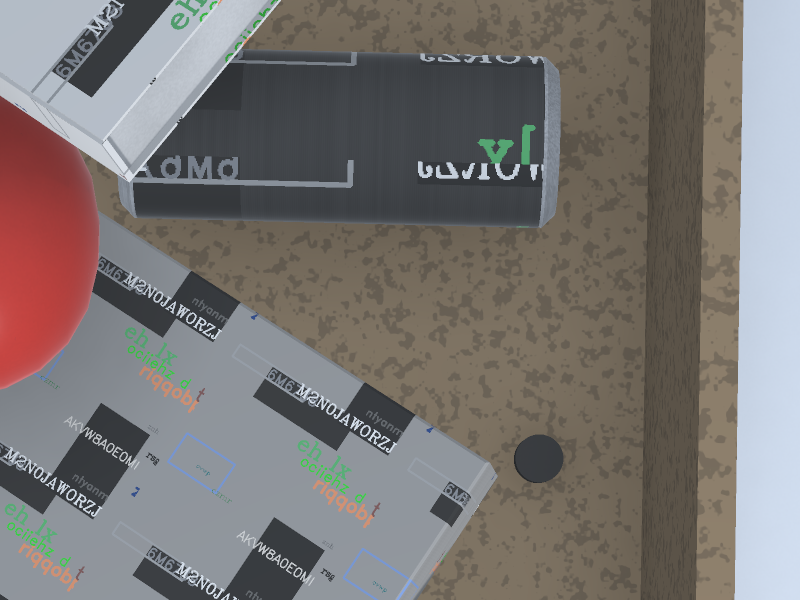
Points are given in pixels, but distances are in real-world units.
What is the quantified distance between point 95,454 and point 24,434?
0.82 inches

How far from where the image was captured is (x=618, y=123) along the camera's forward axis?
940 millimetres

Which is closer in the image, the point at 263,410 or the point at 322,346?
the point at 263,410

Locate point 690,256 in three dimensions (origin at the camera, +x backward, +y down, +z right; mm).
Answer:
(-797, -12, 79)

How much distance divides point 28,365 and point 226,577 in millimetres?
81

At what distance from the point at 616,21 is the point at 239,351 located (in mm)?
205

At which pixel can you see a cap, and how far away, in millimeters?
[538, 458], 918 millimeters

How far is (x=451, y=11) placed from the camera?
943 millimetres

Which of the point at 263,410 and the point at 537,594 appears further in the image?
the point at 537,594

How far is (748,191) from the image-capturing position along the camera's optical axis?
3.088 feet

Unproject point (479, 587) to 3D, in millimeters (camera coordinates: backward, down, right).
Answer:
(-928, 91, 25)

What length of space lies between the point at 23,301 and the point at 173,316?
71 mm

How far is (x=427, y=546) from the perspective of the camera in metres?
0.788

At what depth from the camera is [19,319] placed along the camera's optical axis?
750mm

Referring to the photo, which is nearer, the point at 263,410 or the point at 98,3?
the point at 98,3

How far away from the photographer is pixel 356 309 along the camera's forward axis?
93.5cm

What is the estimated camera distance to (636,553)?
0.929 meters

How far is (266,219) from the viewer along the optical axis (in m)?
0.907
